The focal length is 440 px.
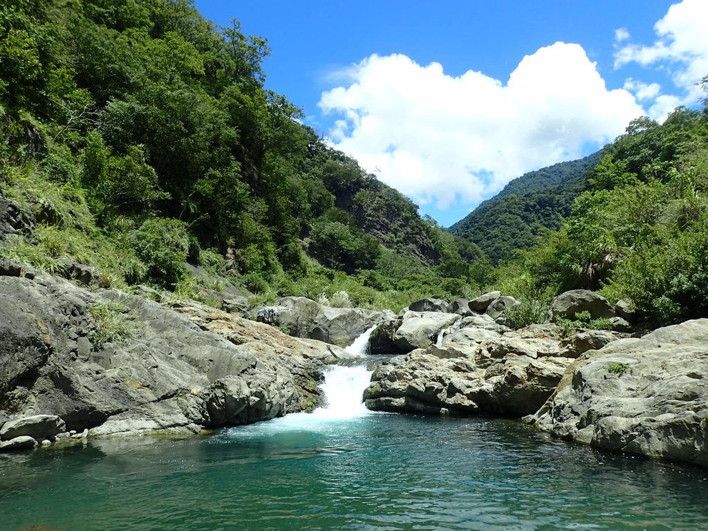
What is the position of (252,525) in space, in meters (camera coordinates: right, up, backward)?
(-1.22, -3.12, -5.33)

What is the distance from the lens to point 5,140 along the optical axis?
14.6m

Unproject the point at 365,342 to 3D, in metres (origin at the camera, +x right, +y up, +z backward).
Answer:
(0.62, -4.22, -24.25)

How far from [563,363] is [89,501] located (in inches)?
469

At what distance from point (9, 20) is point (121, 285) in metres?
10.3

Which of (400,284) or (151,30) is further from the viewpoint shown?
(400,284)

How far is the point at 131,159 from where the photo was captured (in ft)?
70.5

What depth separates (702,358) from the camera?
8.61 metres

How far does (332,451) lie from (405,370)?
6128 mm

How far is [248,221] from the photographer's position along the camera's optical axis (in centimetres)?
3131

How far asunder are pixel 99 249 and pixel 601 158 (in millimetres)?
42564

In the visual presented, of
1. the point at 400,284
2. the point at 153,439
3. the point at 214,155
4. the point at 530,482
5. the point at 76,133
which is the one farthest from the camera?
the point at 400,284

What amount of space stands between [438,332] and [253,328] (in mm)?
9281

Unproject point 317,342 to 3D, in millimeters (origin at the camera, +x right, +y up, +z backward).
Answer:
(-1640, -3483, -20031)

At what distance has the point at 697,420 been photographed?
7164 mm

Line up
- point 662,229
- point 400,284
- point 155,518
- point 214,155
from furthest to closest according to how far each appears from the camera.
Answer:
point 400,284, point 214,155, point 662,229, point 155,518

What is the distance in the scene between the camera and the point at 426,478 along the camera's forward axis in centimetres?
719

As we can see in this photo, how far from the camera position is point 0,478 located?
6.55m

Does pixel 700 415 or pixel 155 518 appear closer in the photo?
pixel 155 518

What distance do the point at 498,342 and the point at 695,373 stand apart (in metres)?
6.63

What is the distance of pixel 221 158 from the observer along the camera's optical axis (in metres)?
29.2

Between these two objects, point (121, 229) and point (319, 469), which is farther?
point (121, 229)

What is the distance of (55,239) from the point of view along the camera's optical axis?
13.1 meters
